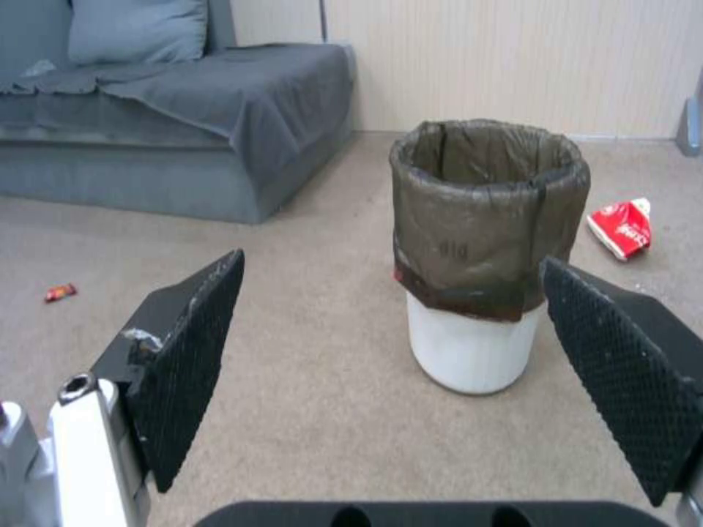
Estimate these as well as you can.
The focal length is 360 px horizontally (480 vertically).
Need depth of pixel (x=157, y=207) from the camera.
114.1 cm.
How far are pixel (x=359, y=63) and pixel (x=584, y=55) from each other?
84.1 cm.
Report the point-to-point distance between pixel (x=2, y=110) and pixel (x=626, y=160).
204.9 cm.
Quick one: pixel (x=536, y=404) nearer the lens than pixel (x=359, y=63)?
Yes.
